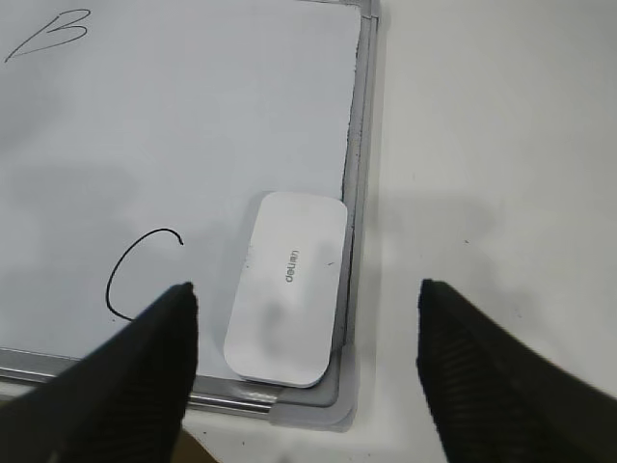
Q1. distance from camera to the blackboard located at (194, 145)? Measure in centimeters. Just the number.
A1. 39.9

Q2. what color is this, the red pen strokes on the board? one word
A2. Black

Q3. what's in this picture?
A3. A white deli eraser rests on a grey-framed whiteboard with black marker strokes, on a pale surface, with dark gripper fingers in the foreground.

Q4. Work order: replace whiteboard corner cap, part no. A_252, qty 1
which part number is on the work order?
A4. The part number is A_252.

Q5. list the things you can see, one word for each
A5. Whiteboard, eraser, table, gripper

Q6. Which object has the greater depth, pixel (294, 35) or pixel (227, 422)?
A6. pixel (294, 35)

